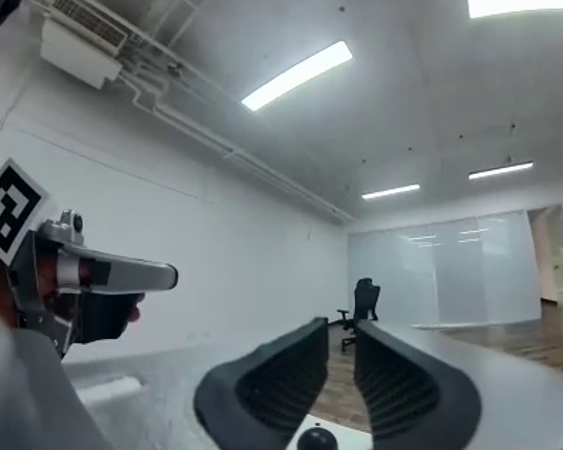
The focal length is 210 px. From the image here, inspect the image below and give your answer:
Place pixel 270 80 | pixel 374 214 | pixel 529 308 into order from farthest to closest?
1. pixel 374 214
2. pixel 529 308
3. pixel 270 80

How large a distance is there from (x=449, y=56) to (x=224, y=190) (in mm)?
3489

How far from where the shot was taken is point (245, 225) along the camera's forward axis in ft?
11.011

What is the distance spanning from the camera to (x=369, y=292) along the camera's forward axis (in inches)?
111.50

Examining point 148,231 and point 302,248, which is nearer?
point 148,231

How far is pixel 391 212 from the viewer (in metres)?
4.530

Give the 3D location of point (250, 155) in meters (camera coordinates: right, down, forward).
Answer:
(-0.426, -0.888, 2.790)

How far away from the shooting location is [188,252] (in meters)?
2.691

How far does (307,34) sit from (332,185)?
3476 millimetres

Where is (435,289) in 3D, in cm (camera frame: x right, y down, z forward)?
(300.4, 136.6, 350.0)

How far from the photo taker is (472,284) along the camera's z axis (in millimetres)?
3015

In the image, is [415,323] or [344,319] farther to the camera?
[415,323]

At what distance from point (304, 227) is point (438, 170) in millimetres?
3221

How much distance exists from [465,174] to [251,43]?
180.95 inches

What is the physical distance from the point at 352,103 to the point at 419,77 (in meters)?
1.014

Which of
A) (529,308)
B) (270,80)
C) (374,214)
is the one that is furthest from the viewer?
(374,214)

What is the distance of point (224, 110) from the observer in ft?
8.889

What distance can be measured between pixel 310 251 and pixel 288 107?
270.9 centimetres

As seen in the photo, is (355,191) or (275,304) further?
(355,191)

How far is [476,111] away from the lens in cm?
221.9

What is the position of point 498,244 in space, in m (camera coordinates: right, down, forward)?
(4.077, 0.427, 2.800)

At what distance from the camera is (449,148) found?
315.6 cm

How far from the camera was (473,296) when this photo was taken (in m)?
2.943
